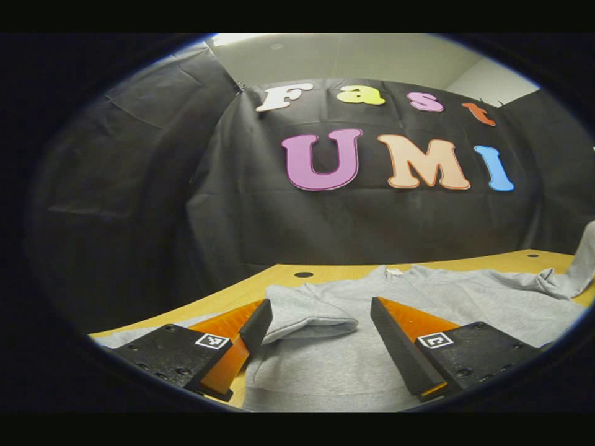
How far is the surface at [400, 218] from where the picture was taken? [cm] About 59.2 centimetres from the camera.
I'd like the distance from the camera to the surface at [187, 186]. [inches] The depth is 26.9 inches.
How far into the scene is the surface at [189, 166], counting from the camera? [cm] Approximately 67.5 centimetres.
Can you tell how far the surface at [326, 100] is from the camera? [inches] It's about 26.4 inches away.
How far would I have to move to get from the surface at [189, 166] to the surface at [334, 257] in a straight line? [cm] Just about 67.5 centimetres.
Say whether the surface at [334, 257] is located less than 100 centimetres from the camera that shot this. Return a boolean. True
